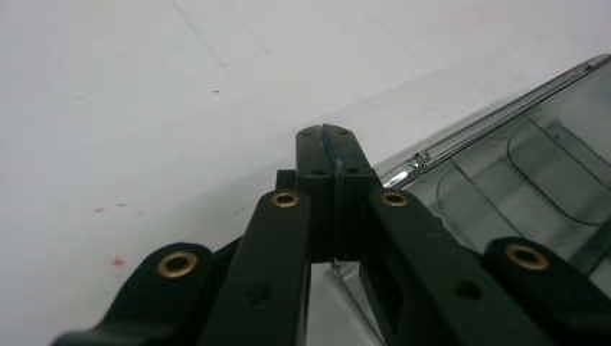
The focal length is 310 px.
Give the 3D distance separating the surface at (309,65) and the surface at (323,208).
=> 13 cm
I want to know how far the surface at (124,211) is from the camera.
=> 13 cm
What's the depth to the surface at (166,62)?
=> 17 cm
